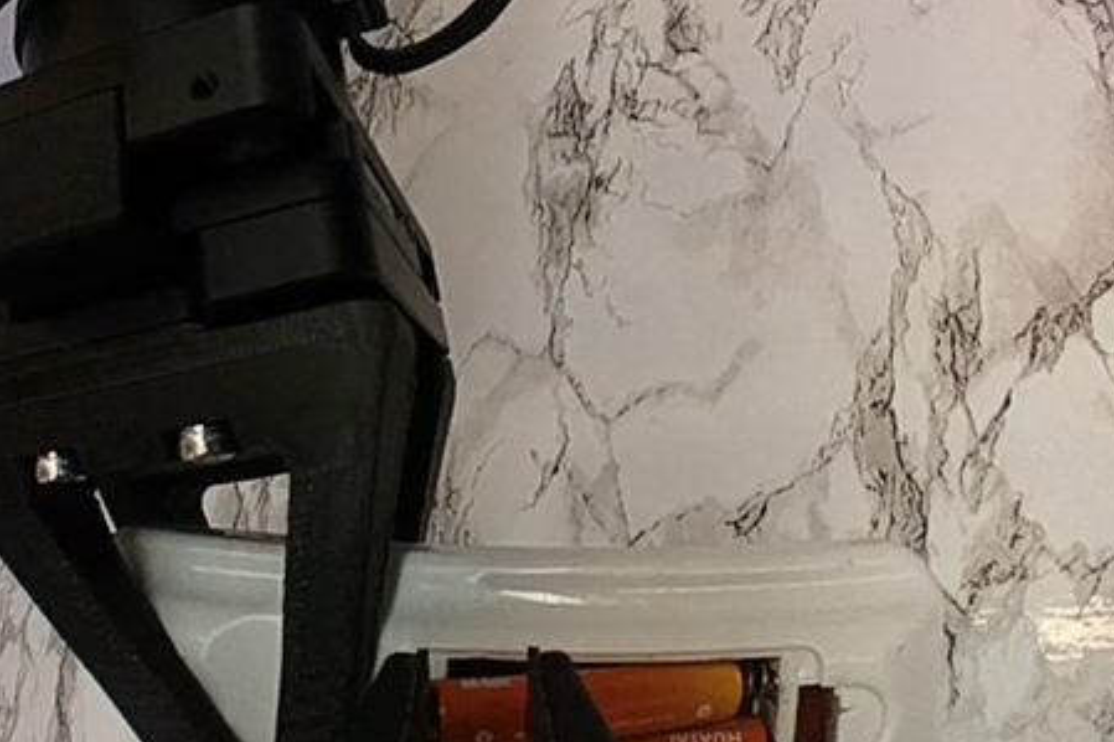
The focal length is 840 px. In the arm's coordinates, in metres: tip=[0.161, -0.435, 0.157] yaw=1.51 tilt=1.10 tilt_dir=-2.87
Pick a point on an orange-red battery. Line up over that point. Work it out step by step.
Orange-red battery: pixel (643, 701)
Going straight down, the gripper lands at: (508, 691)
Error right in the picture ≈ 0.014 m
Error up in the picture ≈ -0.003 m
Picture right, in the arm's axes = (cos(yaw), sin(yaw)) = (cos(1.51), sin(1.51)) = (0.061, 0.998)
Picture up, in the arm's axes = (-sin(yaw), cos(yaw)) = (-0.998, 0.061)
Move = error right × picture right + error up × picture up = 0.014 × (0.061, 0.998) + (-0.003) × (-0.998, 0.061) = (0.004, 0.014) m
Target = tip + move = (0.161, -0.435) + (0.004, 0.014) = (0.165, -0.421) m
Length of the move = √(0.004² + 0.014²) = 0.015 m
Lined up to begin with (within 0.02 m)? 0.015 < 0.02, so yes
